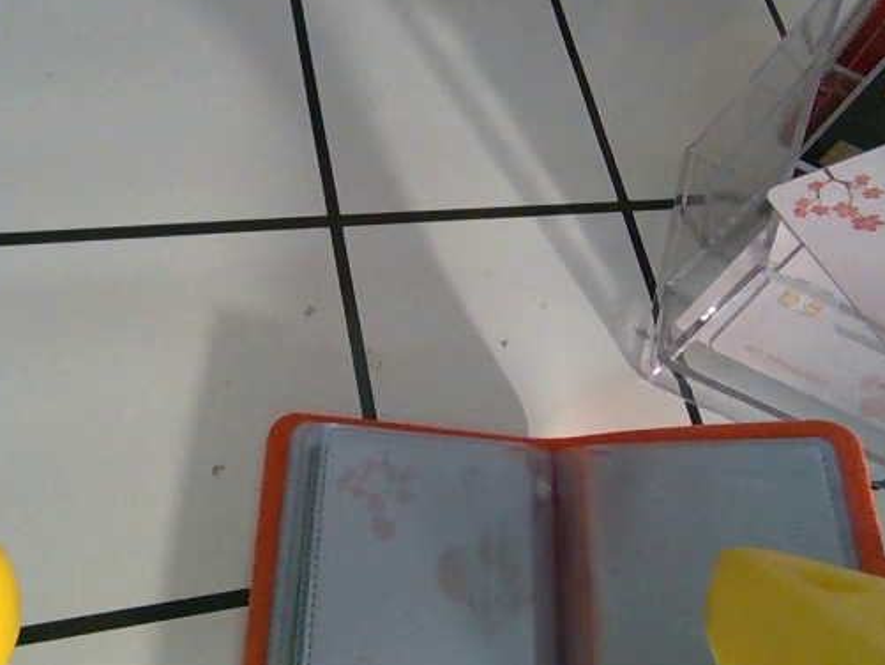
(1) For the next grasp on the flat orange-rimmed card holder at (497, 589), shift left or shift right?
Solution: From the hand's current position, the flat orange-rimmed card holder at (497, 589) is to the right.
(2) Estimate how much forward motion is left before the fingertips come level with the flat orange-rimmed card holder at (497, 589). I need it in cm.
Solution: The forward distance from the fingertips along the gripper's pointing direction to the flat orange-rimmed card holder at (497, 589) is 5.5 centimeters.
